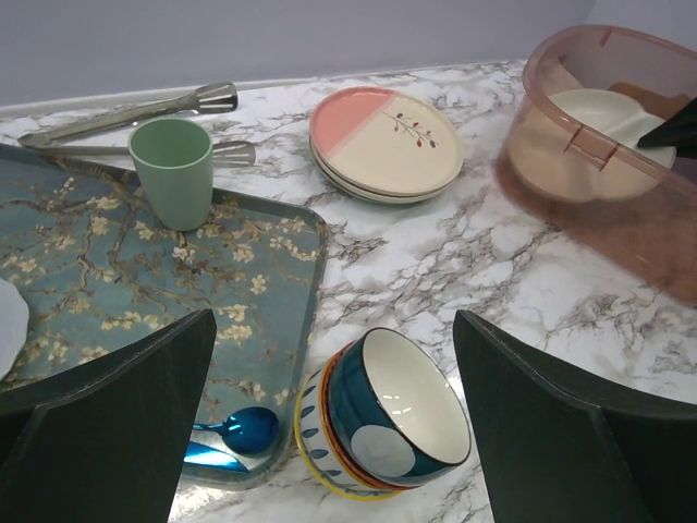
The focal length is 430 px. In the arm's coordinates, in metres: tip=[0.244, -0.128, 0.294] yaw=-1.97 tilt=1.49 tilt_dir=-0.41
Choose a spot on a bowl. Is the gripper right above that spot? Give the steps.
Bowl: pixel (398, 420)
Spot straight below the gripper: (297, 455)
Error right in the picture ≈ 0.057 m
Error up in the picture ≈ 0.004 m
Picture right, in the arm's axes = (cos(yaw), sin(yaw)) = (cos(-1.97), sin(-1.97)) = (-0.389, -0.921)
Picture up, in the arm's axes = (-sin(yaw), cos(yaw)) = (0.921, -0.389)
Move = error right × picture right + error up × picture up = 0.057 × (-0.389, -0.921) + 0.004 × (0.921, -0.389) = (-0.018, -0.054) m
New position = tip + move = (0.244, -0.128) + (-0.018, -0.054) = (0.226, -0.182) m
Distance to move = √((-0.018)² + (-0.054)²) = 0.057 m
Lined up (within 0.02 m)? 0.057 ≥ 0.02, so no
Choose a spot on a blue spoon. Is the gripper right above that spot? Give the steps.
Blue spoon: pixel (247, 433)
Spot straight below the gripper: (297, 455)
Error right in the picture ≈ -0.042 m
Error up in the picture ≈ 0.020 m
Picture right, in the arm's axes = (cos(yaw), sin(yaw)) = (cos(-1.97), sin(-1.97)) = (-0.389, -0.921)
Picture up, in the arm's axes = (-sin(yaw), cos(yaw)) = (0.921, -0.389)
Move = error right × picture right + error up × picture up = -0.042 × (-0.389, -0.921) + 0.020 × (0.921, -0.389) = (0.035, 0.031) m
New position = tip + move = (0.244, -0.128) + (0.035, 0.031) = (0.279, -0.097) m
Distance to move = √(0.035² + 0.031²) = 0.047 m
Lined up (within 0.02 m)? 0.047 ≥ 0.02, so no
